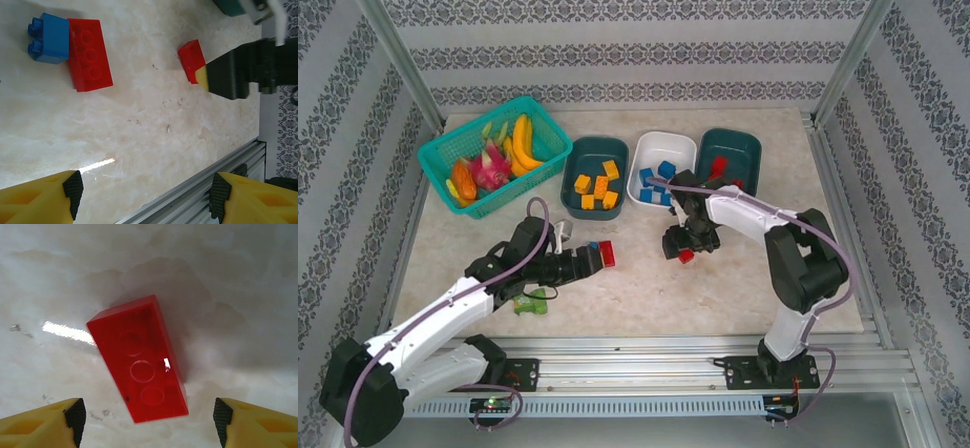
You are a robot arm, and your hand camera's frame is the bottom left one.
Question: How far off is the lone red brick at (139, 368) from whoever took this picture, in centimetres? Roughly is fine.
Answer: 9 centimetres

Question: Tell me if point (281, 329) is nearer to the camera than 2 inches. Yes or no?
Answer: No

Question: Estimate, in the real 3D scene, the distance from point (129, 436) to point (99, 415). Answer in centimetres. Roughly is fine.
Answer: 3 centimetres

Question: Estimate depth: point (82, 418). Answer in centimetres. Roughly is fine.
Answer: 9 centimetres

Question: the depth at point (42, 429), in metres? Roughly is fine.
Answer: 0.06 metres

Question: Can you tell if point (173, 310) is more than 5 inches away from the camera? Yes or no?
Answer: No

